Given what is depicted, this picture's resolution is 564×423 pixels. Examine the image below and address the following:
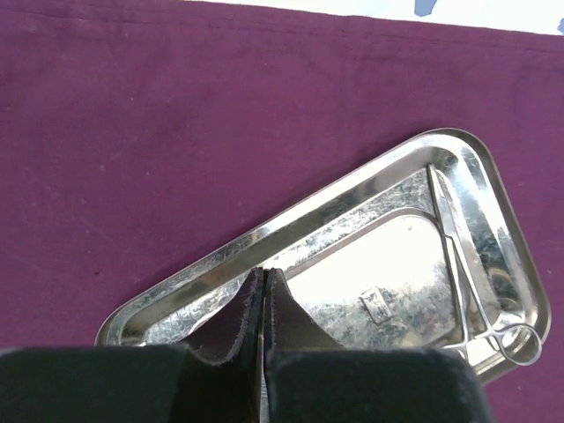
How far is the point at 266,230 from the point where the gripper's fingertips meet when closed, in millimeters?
48

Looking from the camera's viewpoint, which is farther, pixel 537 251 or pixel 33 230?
pixel 537 251

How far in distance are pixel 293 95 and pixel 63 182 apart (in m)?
0.129

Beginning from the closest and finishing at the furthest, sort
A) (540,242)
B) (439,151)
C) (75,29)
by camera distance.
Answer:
(75,29) < (439,151) < (540,242)

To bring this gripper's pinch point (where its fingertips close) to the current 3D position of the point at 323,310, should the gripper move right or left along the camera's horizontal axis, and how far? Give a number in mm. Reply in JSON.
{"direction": "right", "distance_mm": 30}

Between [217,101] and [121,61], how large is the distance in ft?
0.165

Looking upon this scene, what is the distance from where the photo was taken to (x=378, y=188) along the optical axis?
19.5cm

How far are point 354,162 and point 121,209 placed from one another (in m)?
0.130

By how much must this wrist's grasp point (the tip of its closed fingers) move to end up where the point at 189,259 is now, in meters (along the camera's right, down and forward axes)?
(-0.047, 0.001, 0.045)

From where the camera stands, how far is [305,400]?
3.0cm

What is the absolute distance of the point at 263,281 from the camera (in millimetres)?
122

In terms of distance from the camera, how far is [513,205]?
8.17 inches

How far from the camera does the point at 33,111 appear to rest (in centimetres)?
17.0

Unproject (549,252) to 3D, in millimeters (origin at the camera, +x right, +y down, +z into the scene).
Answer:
(168, 24, 218)

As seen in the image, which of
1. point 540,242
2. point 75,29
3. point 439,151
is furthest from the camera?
point 540,242

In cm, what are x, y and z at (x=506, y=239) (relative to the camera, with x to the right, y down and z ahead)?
(13.3, 1.5, 20.7)

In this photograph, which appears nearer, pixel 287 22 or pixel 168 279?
pixel 287 22

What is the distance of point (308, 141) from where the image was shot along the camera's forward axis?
186 mm

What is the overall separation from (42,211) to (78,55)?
3.26 inches

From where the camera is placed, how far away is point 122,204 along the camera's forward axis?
7.22 inches

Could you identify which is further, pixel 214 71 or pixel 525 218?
pixel 525 218

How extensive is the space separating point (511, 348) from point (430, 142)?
15.3 centimetres

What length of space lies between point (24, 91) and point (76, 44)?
0.035 meters

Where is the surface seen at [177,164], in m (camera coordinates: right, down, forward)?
(-0.058, -0.027, 0.182)

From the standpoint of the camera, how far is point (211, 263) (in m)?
0.194

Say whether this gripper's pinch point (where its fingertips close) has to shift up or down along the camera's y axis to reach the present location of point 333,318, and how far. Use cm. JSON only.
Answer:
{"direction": "down", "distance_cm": 4.0}

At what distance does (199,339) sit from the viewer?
74 mm
